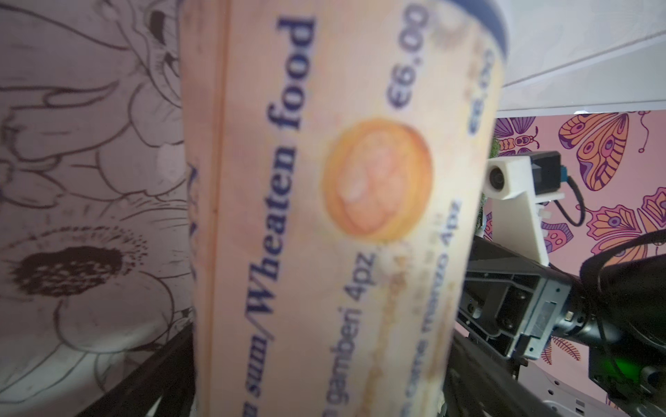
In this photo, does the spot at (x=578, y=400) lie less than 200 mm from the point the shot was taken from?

No

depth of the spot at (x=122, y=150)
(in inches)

3.0

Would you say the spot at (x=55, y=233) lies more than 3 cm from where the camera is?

Yes

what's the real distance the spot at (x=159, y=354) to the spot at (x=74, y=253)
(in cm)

4.0

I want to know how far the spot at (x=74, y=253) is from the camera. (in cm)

7.3

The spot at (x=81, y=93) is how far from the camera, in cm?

6.8

